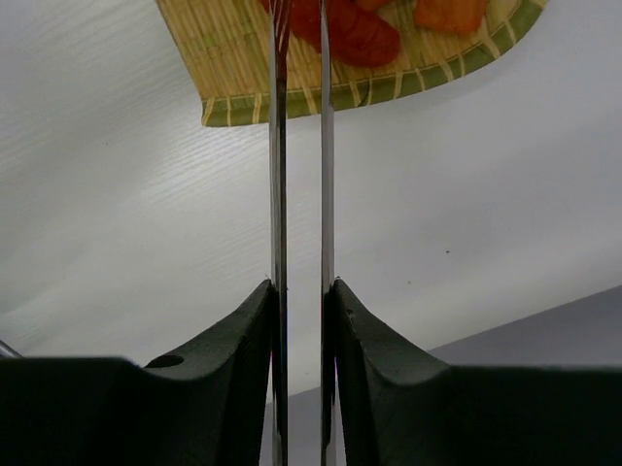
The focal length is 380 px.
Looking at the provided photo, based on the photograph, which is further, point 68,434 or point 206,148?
point 206,148

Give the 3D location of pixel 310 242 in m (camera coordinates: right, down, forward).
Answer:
(0.000, 0.005, 0.309)

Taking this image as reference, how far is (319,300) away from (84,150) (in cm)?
21.7

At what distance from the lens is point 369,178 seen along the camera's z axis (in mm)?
283

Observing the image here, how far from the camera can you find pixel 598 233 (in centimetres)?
32.4

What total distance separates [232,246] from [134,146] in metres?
0.102

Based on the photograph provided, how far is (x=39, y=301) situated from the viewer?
32.3 centimetres

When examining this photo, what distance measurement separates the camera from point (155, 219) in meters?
0.289

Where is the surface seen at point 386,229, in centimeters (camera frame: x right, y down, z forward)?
(6.1, -0.5, 30.8)

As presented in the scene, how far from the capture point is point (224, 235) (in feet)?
0.987

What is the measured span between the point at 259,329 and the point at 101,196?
0.230 m

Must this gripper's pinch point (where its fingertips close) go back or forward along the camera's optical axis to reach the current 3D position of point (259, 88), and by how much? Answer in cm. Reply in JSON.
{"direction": "forward", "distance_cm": 7.3}

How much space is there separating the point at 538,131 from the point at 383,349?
0.849ft

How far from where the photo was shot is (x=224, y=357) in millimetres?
78

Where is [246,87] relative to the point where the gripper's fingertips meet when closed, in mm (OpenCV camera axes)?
(-34, -107, 72)

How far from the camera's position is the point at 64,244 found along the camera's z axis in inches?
11.62

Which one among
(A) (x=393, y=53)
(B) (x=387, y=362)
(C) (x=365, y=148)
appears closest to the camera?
(B) (x=387, y=362)

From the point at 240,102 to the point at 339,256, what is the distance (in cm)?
15.1

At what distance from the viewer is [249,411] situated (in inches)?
3.29

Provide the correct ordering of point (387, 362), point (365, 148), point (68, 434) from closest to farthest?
point (68, 434) → point (387, 362) → point (365, 148)

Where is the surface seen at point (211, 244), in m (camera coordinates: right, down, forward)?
(-0.079, 0.006, 0.304)

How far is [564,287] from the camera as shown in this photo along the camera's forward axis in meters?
0.355

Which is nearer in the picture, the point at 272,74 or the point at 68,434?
the point at 68,434

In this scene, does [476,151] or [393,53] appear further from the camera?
[476,151]

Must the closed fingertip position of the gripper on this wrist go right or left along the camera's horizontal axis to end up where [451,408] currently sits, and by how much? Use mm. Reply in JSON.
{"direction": "right", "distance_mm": 16}

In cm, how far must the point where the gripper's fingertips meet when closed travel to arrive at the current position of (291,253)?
16.5

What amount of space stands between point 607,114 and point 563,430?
12.65 inches
